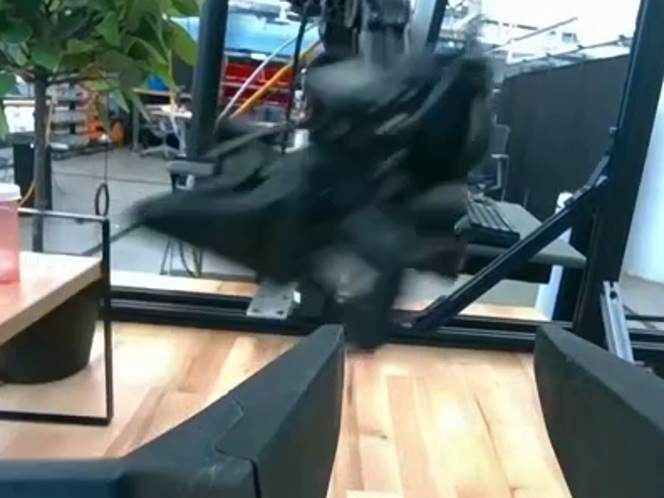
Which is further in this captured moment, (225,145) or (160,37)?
(160,37)

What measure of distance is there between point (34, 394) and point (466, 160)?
439 mm

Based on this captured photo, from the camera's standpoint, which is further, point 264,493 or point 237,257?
point 237,257

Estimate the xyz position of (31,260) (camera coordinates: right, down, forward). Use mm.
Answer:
(-222, 9, 427)

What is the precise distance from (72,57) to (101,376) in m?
0.295

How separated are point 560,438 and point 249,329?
2.028 feet

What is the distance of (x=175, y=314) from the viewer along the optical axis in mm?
688

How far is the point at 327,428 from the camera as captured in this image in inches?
3.48

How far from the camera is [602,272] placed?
65.4 cm

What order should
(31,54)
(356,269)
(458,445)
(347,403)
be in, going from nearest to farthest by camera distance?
(356,269)
(31,54)
(458,445)
(347,403)

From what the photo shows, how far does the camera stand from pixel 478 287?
26.57 inches

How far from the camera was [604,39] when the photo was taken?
4294 millimetres

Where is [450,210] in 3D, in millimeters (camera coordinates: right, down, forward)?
(74, -24, 332)

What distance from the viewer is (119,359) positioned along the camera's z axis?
591 mm

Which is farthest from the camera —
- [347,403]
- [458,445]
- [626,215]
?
[626,215]

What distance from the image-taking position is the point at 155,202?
269 millimetres

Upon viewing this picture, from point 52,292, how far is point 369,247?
0.240 meters

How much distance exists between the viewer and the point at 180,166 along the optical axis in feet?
3.405

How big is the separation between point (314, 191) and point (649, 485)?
233mm

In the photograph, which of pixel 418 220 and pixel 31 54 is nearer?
pixel 418 220

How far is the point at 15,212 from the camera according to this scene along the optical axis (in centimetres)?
37.6

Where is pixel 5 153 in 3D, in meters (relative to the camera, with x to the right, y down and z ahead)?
(-2.187, -0.645, 3.908)

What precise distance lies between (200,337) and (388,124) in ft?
1.479
